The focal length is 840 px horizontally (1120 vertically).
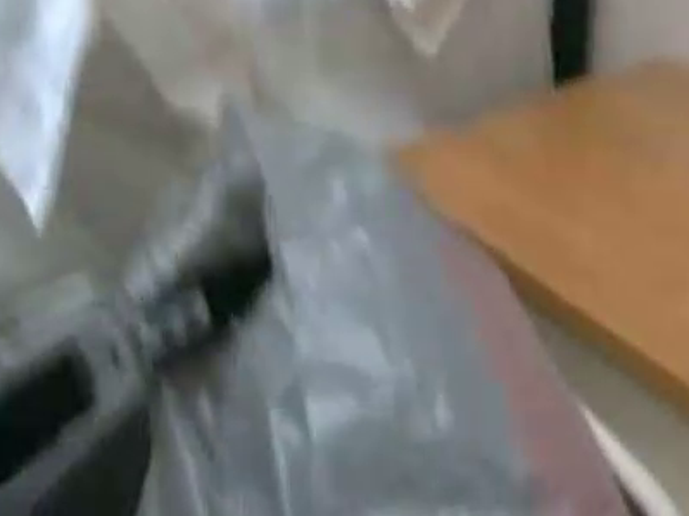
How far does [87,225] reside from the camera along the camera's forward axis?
56.7cm

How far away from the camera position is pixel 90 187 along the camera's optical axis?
0.560 m

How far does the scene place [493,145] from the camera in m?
0.651

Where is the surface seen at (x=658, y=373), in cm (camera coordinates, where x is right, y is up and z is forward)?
(16.4, -4.5, 42.2)

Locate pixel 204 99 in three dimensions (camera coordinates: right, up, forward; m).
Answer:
(-0.084, 0.073, 0.533)

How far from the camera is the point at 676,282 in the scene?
0.481 meters

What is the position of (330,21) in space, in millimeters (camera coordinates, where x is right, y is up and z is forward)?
(-9, 145, 704)

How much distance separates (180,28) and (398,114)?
26.2 centimetres

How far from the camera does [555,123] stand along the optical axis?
2.243ft

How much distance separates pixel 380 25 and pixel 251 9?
116 mm

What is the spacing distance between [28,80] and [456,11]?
0.378m

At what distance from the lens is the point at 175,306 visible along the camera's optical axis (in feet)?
1.091

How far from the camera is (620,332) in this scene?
1.462 ft

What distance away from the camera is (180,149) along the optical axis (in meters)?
0.566

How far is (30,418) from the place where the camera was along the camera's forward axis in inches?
12.76
